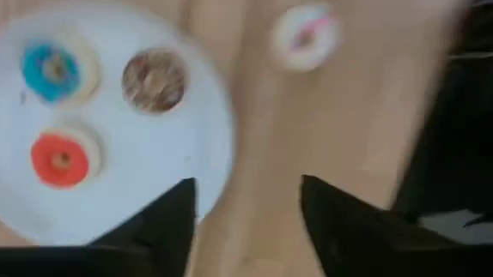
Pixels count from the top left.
Prompt: What's the depth to the tiny brown donut at pixel (154, 73)? (Unit: m) Digits only.
Response: 0.205

Prompt: What's the depth to the tiny red donut at pixel (58, 153)? (Unit: m) Digits only.
Response: 0.206

Prompt: What's the depth to the tiny blue donut at pixel (49, 63)? (Unit: m) Digits only.
Response: 0.189

Prompt: Is the tiny blue donut at pixel (49, 63) small enough across to fit a 0.047 meters opening?
Response: yes

Prompt: Any idea how wide the tiny brown donut at pixel (154, 73) is? (Unit: m) Digits only.
Response: 0.048

Prompt: Do you know how wide the tiny red donut at pixel (58, 153) is? (Unit: m) Digits only.
Response: 0.040

